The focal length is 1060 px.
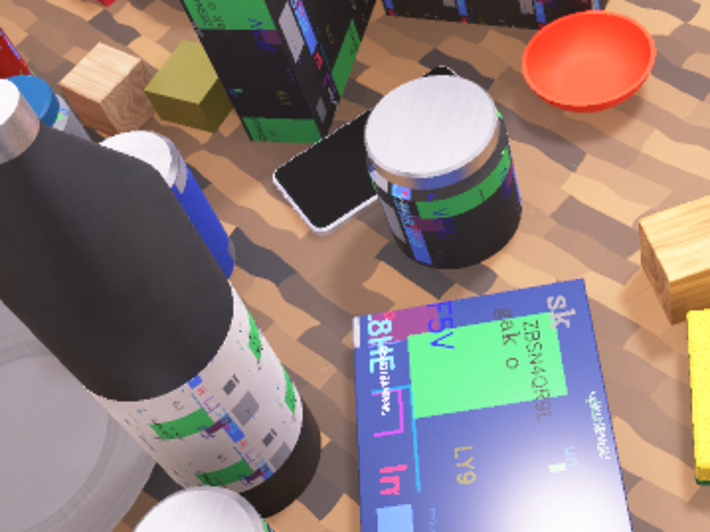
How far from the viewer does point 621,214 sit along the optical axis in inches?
26.87

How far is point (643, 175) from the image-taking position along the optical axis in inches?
27.40

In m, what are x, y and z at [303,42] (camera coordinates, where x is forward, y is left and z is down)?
(0.737, 0.035, -0.155)

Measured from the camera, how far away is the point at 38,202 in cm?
42.1

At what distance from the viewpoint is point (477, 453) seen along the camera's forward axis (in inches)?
23.05

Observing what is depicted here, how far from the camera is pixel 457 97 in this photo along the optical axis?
643 millimetres

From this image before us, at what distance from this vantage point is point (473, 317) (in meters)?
0.64

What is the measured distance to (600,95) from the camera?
0.74 metres

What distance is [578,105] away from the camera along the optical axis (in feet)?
2.33

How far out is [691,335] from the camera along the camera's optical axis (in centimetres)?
59.1

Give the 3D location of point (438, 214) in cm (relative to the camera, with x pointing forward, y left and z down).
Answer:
(63.8, -5.0, -3.1)
